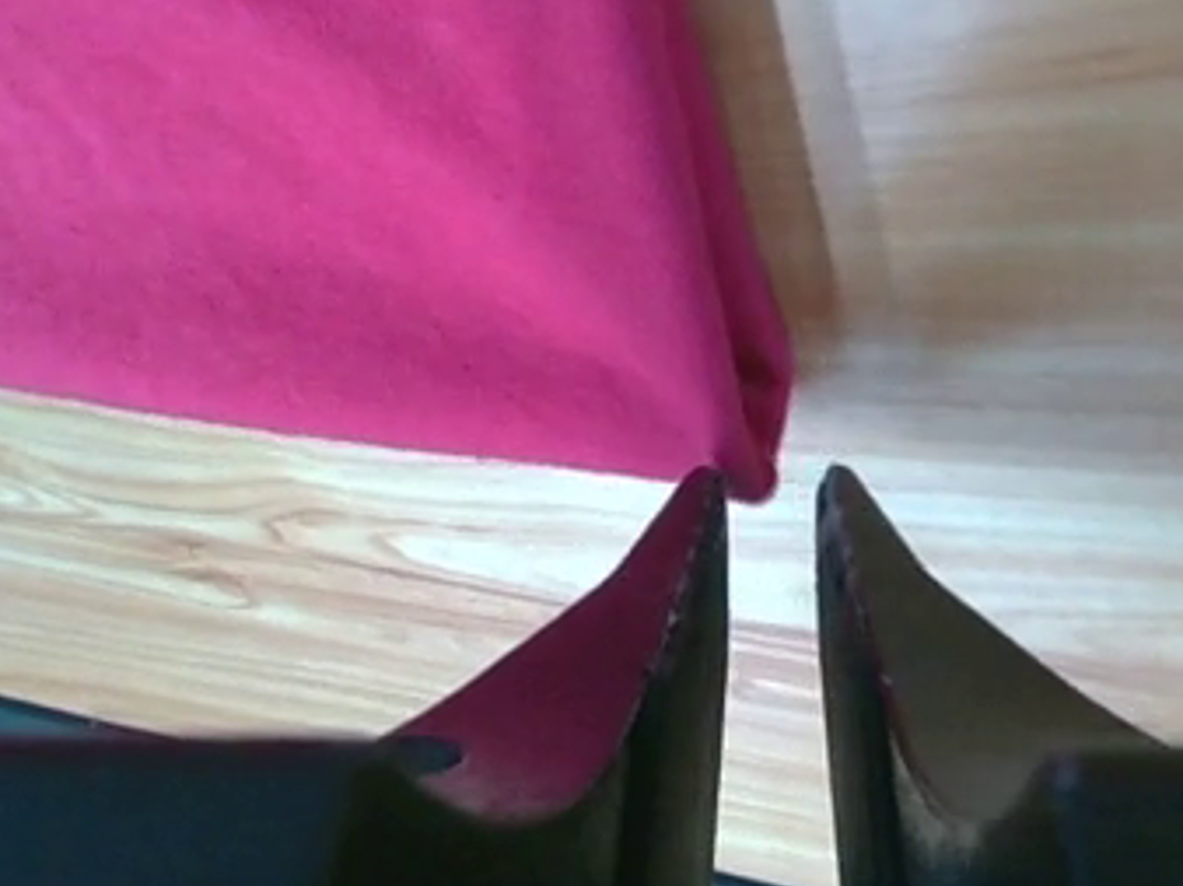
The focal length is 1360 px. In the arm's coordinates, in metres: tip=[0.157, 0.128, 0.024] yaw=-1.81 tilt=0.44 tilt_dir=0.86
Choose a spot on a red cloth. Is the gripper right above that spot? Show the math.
Red cloth: at (187, 36)
Spot straight below the gripper: (800, 447)
Gap right in the image ≈ -0.070 m
Gap up in the image ≈ 0.041 m
Image right, in the arm's axes = (cos(yaw), sin(yaw)) = (cos(-1.81), sin(-1.81)) = (-0.237, -0.972)
Image up, in the arm's axes = (-sin(yaw), cos(yaw)) = (0.972, -0.237)
Move = gap right × image right + gap up × image up = -0.070 × (-0.237, -0.972) + 0.041 × (0.972, -0.237) = (0.056, 0.058) m
Goal = tip + move = (0.157, 0.128) + (0.056, 0.058) = (0.213, 0.186) m
Distance to move = √(0.056² + 0.058²) = 0.081 m
Lined up (within 0.02 m)? 0.081 ≥ 0.02, so no
